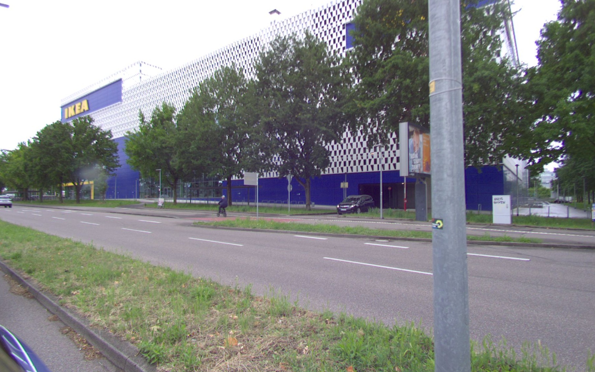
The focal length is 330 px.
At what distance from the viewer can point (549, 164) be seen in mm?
21805

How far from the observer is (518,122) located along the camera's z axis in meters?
20.3

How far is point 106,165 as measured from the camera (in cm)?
5701

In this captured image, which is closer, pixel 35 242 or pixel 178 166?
pixel 35 242

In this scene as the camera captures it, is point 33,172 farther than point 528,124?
Yes

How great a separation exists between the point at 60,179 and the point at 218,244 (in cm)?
6730

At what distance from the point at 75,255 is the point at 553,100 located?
2315cm

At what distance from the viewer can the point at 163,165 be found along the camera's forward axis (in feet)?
154

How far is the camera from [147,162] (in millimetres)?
42221

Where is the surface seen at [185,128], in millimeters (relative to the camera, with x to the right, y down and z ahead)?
(-14928, -7460, 43550)

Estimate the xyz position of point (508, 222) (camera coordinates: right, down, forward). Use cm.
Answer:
(1060, 177, 1708)

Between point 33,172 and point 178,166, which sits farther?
point 33,172

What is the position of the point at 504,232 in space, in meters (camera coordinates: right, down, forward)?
(8.79, 1.90, 14.42)

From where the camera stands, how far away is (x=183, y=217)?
26212mm

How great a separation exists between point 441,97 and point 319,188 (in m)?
44.8

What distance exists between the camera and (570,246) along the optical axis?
10.9 metres

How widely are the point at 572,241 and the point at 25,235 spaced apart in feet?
59.5

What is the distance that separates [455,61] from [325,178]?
4439 cm

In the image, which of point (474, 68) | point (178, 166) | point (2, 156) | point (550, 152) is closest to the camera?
point (474, 68)

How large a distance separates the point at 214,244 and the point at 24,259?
4.91m

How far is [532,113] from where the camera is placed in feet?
67.8

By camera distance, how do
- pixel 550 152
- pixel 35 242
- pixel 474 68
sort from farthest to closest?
1. pixel 550 152
2. pixel 35 242
3. pixel 474 68

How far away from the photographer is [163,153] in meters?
41.4
